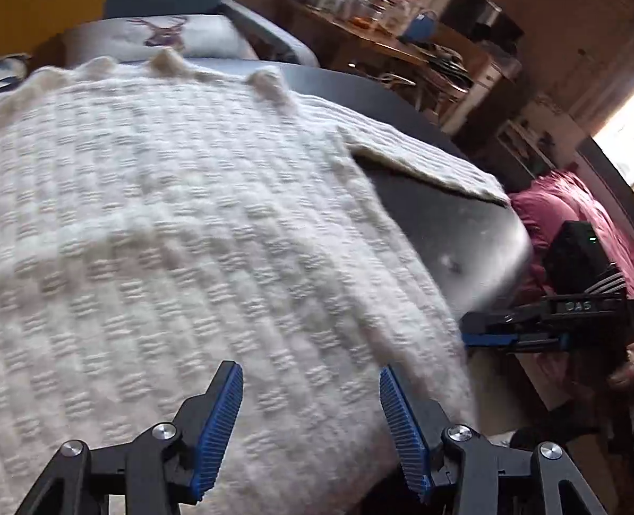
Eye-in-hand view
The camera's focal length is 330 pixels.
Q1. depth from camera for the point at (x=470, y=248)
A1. approximately 14.6 in

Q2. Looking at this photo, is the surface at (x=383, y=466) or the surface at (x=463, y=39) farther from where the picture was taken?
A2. the surface at (x=463, y=39)

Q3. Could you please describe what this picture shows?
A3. A cream knitted garment is spread over a dark, smooth padded surface in a cluttered room, with a gripper's two blue-padded fingers in front and another gripper at the right.

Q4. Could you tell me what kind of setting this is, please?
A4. It is an indoor room that looks like a lived-in home, with a cluttered wooden desk in the background.

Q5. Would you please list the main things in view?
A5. Knitted garment, dark padded surface, cushion with a deer, pink fabric, grippers, cluttered wooden desk.

